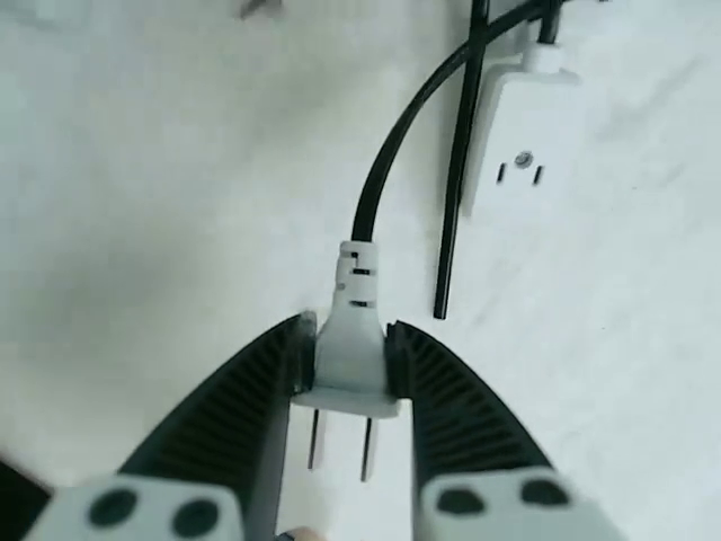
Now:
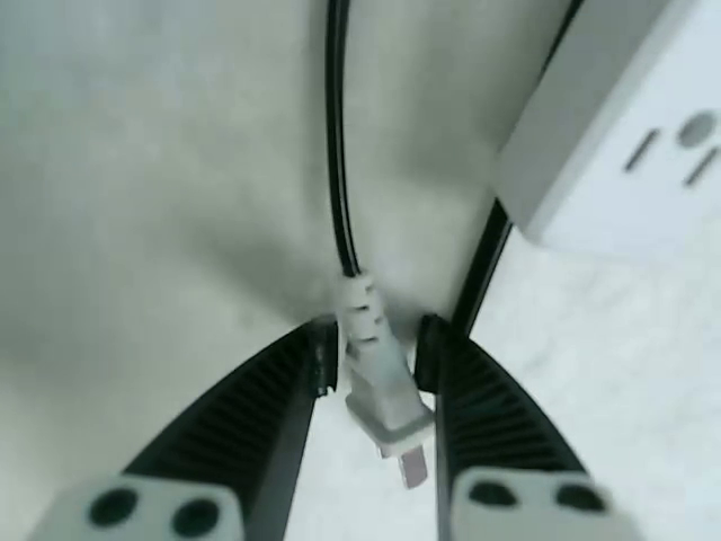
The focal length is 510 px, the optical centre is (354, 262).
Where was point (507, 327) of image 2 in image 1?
[455, 294]
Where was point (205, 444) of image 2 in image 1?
on the gripper
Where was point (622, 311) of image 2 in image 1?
[520, 275]
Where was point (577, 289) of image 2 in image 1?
[490, 264]
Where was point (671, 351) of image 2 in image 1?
[558, 297]
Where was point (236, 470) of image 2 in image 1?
on the gripper
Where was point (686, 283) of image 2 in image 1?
[552, 252]
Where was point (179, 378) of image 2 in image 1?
hidden
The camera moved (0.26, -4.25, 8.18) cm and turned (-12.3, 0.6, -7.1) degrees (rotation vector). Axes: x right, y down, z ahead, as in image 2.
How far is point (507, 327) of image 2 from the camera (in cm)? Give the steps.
Same point in image 1: (455, 294)
Lens distortion: small
With the camera's turn undone = (455, 294) rotated by (12.3, -0.6, 7.1) degrees = (452, 196)
Parallax in y = 196 - 327 = -131 px
Pixels from centre = 196 - 262 = -66 px
Depth = (focal length * move down - pixels from centre * move ahead) / parallax = (510 * (-4.25) - (-66) * 8.18) / (-131) = (-2167.5 - (-539.88)) / (-131) = -1627.62 / (-131) = 12.4 cm
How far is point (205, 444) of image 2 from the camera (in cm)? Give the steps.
Same point in image 1: it moves with the camera, so can't triangulate
Depth ≈ 8.8 cm
